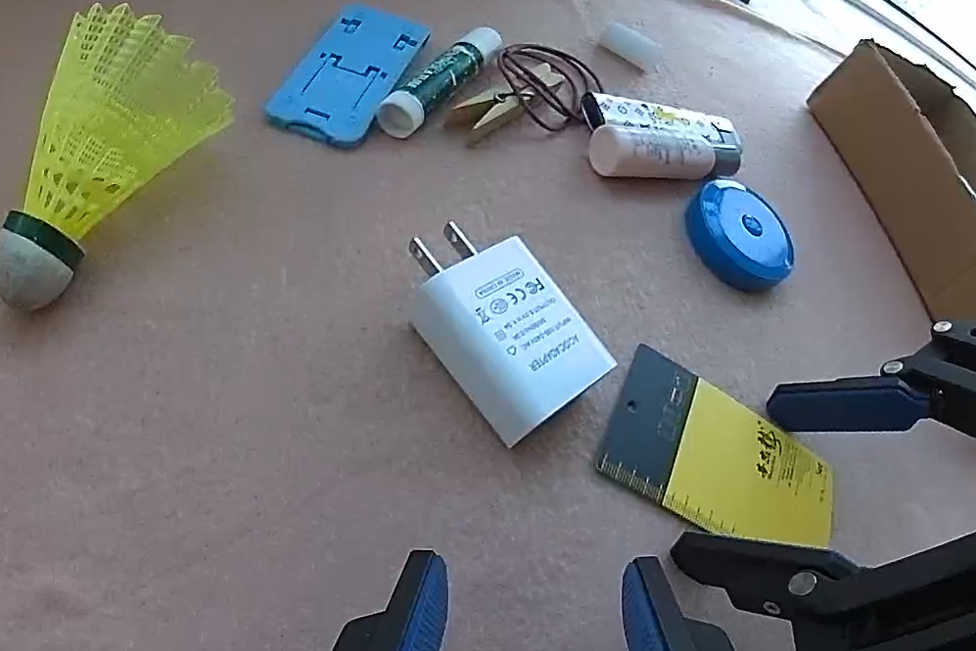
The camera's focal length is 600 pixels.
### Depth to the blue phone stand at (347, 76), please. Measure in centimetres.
Approximately 18.6 cm

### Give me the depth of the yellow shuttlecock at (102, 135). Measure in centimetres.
Approximately 11.6 cm

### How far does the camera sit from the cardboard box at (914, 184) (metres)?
Approximately 0.276 m

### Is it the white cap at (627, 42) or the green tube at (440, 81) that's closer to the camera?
The green tube

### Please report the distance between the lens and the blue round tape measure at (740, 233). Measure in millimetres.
Approximately 220 mm

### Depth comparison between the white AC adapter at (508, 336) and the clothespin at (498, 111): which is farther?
The clothespin

